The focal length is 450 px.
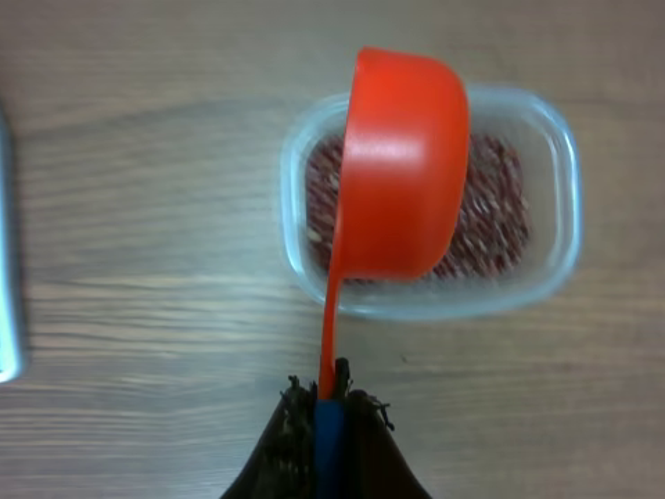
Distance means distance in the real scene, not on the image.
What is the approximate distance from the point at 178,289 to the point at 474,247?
195mm

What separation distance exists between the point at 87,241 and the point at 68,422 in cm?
12.1

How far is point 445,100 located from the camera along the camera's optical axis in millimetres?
106

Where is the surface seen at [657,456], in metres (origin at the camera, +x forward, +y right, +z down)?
(0.315, 0.232, 0.148)

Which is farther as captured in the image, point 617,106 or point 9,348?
point 617,106

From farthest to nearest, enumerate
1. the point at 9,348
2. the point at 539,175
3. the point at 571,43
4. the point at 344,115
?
the point at 571,43 > the point at 9,348 > the point at 539,175 > the point at 344,115

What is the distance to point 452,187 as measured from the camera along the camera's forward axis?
0.107 metres

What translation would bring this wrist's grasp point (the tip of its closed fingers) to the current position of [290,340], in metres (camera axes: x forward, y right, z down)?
(0.211, -0.030, 0.027)

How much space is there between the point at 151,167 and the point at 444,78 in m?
0.242

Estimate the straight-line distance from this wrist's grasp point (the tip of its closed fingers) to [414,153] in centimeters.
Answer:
5.9

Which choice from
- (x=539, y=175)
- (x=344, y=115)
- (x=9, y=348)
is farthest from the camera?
(x=9, y=348)

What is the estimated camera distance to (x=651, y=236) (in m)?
0.312

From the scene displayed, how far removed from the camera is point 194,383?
304 millimetres

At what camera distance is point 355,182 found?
103 mm

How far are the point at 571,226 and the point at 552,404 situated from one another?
145 mm

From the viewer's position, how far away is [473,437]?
1.019ft

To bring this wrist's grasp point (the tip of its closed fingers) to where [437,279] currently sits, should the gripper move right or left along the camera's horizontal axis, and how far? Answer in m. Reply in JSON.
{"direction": "right", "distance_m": 0.064}

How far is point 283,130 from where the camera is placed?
303mm

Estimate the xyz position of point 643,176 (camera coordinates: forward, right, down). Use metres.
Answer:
(0.312, 0.220, -0.052)

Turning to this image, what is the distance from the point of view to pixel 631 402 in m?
0.314

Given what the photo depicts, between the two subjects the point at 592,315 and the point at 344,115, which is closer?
the point at 344,115

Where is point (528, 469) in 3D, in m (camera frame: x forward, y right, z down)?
(0.312, 0.138, 0.154)

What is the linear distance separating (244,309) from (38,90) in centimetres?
19.9

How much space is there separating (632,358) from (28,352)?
0.415m

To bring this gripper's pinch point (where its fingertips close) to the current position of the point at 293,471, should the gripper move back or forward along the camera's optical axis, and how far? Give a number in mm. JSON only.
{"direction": "back", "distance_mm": 34}

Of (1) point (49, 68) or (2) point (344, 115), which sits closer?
(2) point (344, 115)

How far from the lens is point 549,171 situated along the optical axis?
24.8 cm
